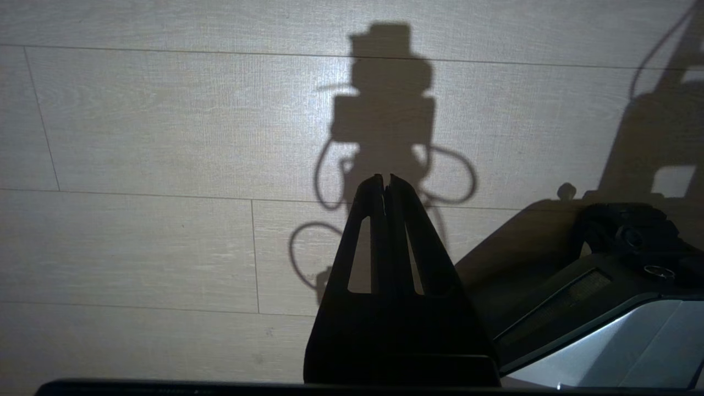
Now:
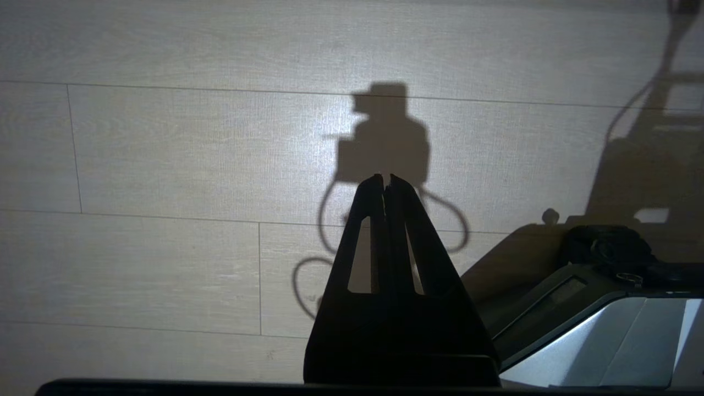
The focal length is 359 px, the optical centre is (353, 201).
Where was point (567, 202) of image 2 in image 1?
[586, 176]
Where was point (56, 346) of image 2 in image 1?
[51, 324]
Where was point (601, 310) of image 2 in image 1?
[629, 313]
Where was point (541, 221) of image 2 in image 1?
[556, 196]
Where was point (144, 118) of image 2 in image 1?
[117, 86]
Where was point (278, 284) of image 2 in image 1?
[274, 263]
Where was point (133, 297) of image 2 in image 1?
[124, 277]
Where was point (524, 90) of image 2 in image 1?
[548, 50]
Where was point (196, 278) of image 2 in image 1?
[188, 258]
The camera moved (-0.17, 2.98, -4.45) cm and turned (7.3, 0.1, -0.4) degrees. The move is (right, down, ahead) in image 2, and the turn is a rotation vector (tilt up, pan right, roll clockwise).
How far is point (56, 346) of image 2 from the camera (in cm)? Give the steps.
Match in image 1: (51, 324)
Lens distortion: small
Corrected for the turn = (51, 324) rotated by (-7.3, -0.1, 0.4) degrees = (32, 376)
Parallax in y = 376 - 346 = 30 px
Pixels from centre = 376 - 201 = 175 px
Depth = (focal length * move down - pixels from centre * move ahead) / parallax = (359 * 2.98 - 175 * (-4.45)) / 30 = (1069.82 - (-778.75)) / 30 = 1848.57 / 30 = 61.6 cm
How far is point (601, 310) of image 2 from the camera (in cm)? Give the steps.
Match in image 1: (629, 313)
Lens distortion: small
Corrected for the turn = (629, 313) rotated by (-7.3, -0.1, 0.4) degrees = (641, 367)
Parallax in y = 367 - 310 = 57 px
Pixels from centre = 367 - 201 = 166 px
Depth = (focal length * move down - pixels from centre * move ahead) / parallax = (359 * 2.98 - 166 * (-4.45)) / 57 = (1069.82 - (-738.7)) / 57 = 1808.52 / 57 = 31.7 cm
